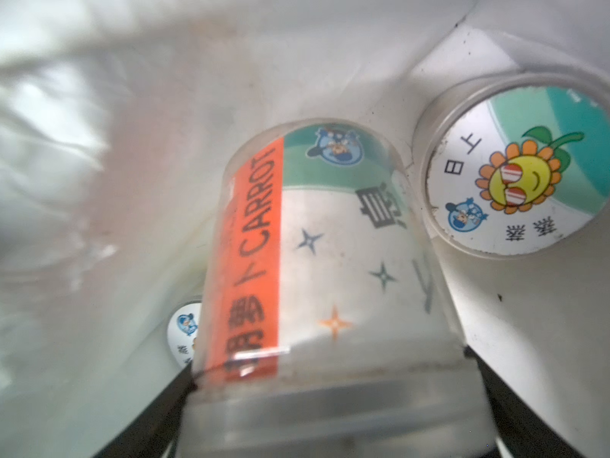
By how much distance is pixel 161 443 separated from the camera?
69 mm

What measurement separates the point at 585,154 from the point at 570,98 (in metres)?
0.02

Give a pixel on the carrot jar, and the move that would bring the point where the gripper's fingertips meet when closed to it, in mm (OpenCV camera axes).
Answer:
[312, 254], offset (-9, -42, -28)

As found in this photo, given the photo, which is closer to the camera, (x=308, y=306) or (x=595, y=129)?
(x=308, y=306)

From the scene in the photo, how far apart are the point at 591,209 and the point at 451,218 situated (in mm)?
56

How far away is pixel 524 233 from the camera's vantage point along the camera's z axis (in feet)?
0.38

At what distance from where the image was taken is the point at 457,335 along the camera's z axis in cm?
7.1

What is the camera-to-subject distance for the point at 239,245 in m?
0.08

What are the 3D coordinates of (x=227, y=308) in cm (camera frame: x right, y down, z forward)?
(-2.0, 1.9, 7.0)

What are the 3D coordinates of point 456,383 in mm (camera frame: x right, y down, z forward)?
(36, 34, 60)

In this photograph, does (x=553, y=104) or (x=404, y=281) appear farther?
(x=553, y=104)

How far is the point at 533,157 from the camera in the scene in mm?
103

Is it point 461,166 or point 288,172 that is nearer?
point 288,172

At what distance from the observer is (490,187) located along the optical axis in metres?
0.11

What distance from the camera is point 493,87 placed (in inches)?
3.87

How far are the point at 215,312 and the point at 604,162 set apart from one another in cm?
15.6

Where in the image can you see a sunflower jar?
(522,170)

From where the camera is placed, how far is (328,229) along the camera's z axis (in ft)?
0.23
